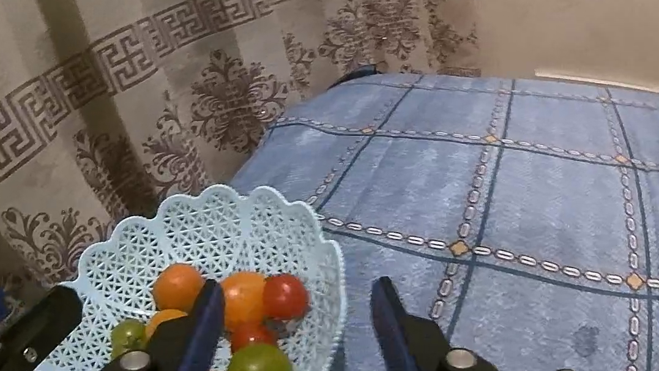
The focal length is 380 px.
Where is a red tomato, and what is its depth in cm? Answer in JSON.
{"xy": [286, 296], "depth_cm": 20.6}
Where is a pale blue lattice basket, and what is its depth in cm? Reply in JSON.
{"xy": [217, 230], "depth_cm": 27.8}
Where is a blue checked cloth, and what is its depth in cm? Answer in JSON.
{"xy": [601, 232], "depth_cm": 19.6}
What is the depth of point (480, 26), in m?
0.90
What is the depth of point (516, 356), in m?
0.16
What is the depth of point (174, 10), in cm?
37.5
